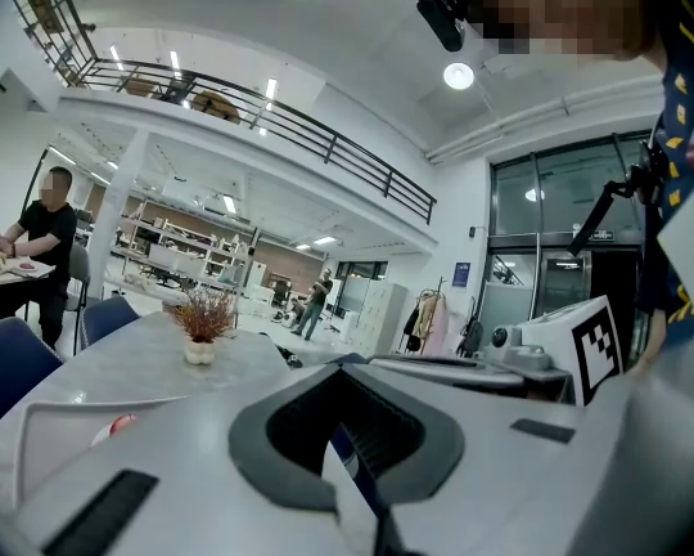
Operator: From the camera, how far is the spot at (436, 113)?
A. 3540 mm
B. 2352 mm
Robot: A.
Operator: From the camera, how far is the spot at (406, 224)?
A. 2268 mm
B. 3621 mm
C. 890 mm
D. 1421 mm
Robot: B.
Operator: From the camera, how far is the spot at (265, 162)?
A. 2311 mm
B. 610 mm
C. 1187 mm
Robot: A.
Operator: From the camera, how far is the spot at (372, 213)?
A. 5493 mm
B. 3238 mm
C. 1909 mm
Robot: B.
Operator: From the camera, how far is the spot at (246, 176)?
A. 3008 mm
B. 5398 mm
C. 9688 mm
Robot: A.
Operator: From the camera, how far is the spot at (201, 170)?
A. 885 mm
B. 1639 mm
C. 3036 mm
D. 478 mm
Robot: C.
